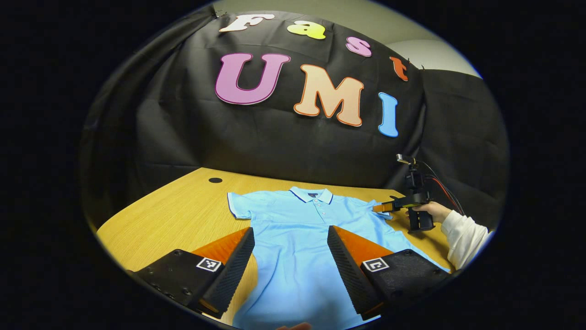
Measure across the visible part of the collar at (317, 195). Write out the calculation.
Actual span ≈ 13.9 cm
Edges: (293, 194), (332, 197)
Apparent span = √((332 − 293)² + (197 − 194)²) = 39 px
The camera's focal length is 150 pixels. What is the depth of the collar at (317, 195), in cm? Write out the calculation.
Depth = focal length × actual span ÷ apparent span = 150 × 13.9 ÷ 39 = 53.5 cm
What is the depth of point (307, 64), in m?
0.495
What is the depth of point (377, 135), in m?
0.624
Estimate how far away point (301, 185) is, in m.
0.619
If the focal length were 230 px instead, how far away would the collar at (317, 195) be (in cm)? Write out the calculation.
Depth = focal length × actual span ÷ apparent span = 230 × 13.9 ÷ 39 = 82.0 cm
